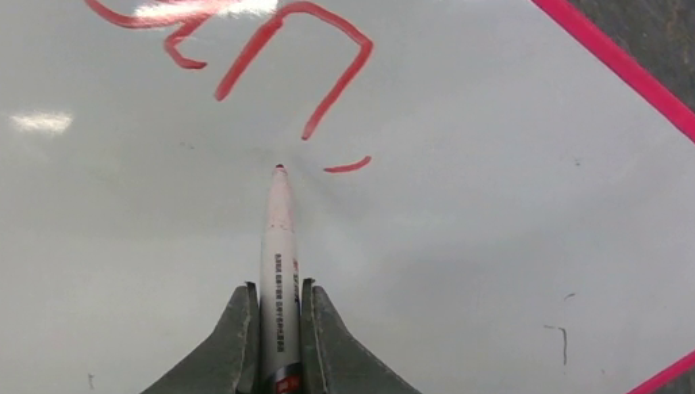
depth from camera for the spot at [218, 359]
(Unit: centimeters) Looks like 8.7 cm.
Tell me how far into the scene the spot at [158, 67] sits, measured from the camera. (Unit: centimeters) It's roughly 17.8 cm from the lens.
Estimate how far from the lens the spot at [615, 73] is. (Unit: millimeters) It's 177 mm away.
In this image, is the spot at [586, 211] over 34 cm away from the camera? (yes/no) No
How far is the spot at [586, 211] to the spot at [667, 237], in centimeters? That's roughly 2.9 cm.
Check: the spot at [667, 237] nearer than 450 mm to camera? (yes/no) Yes
